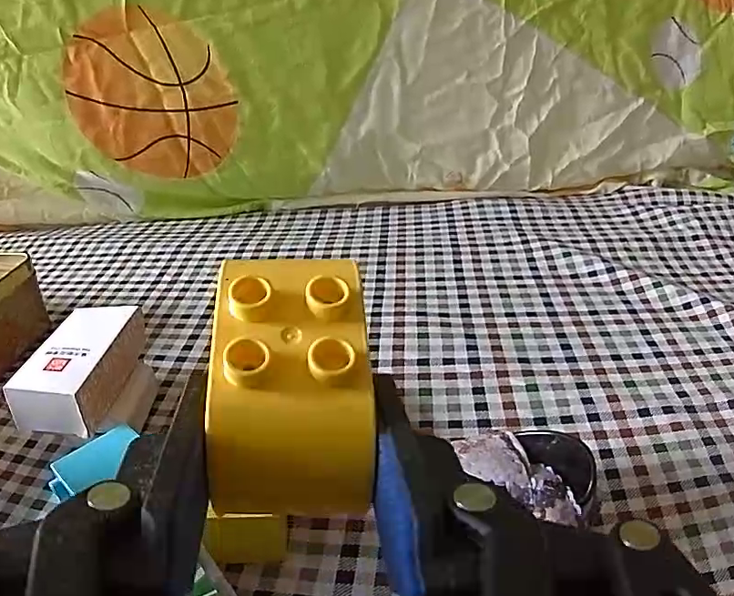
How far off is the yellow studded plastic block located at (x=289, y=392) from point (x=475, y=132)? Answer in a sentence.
The estimated distance from the yellow studded plastic block located at (x=289, y=392) to point (x=475, y=132) is 16.1 inches.

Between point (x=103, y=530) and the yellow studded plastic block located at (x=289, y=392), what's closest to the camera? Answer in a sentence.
Of point (x=103, y=530) and the yellow studded plastic block located at (x=289, y=392), the camera is closer to point (x=103, y=530).

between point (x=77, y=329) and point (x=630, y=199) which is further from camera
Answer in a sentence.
Measured from the camera, the farther of point (x=77, y=329) and point (x=630, y=199) is point (x=630, y=199).

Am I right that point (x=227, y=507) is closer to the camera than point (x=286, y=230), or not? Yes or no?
yes

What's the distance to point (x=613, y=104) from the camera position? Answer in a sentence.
The distance between the lens and point (x=613, y=104) is 17.9 inches.

